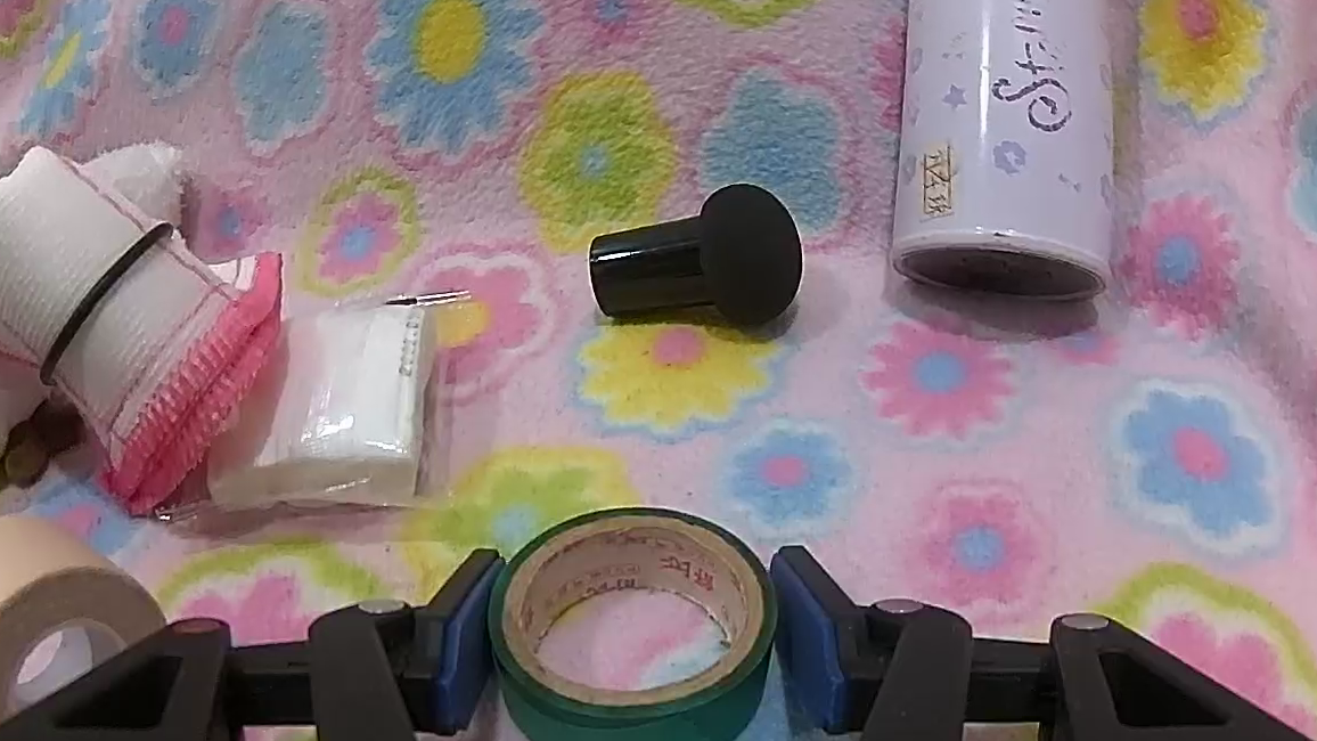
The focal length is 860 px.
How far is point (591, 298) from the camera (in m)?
0.250
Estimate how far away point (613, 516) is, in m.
0.140
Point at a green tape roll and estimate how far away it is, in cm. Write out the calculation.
Pixel: (598, 553)
Edge pixels: (491, 641), (772, 641)
Size in the image = 772 - 491 = 281 px
Physical size ≈ 4.1 cm
Depth = focal length · physical size / size in the image = 860 · 4.1 / 281 = 12.5 cm
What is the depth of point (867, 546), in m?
0.163
